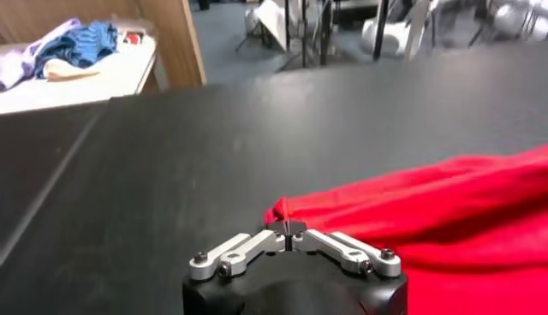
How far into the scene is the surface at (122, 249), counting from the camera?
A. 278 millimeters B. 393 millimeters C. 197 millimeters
A
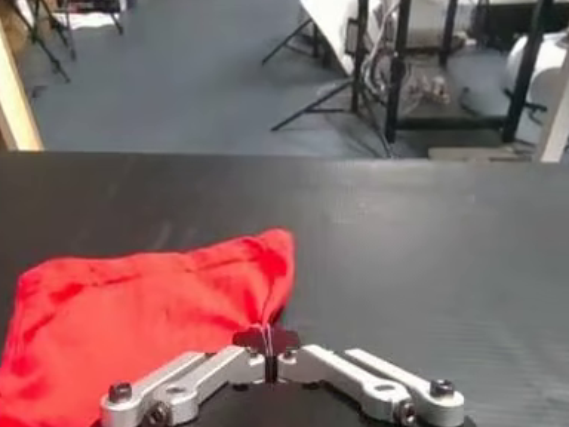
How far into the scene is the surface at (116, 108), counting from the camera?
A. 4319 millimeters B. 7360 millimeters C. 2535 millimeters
C
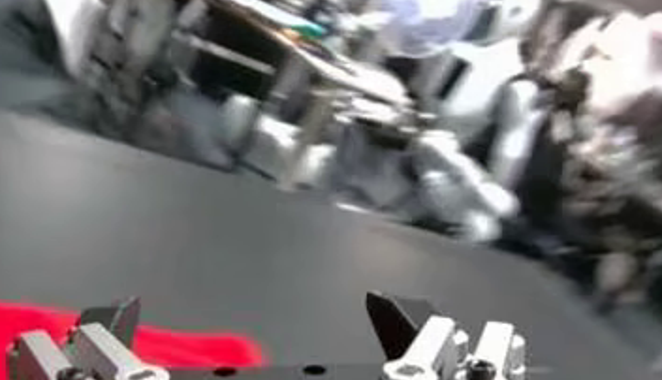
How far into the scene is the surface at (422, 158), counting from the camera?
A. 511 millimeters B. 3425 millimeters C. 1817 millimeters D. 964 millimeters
C
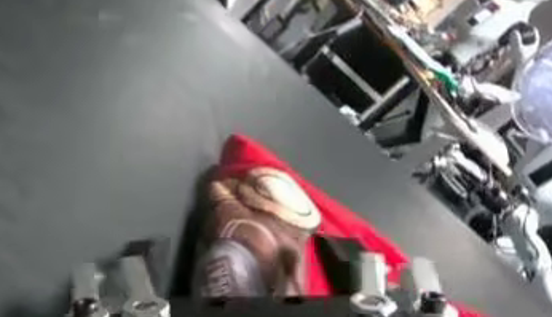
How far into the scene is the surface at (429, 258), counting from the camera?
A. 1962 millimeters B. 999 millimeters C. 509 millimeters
C
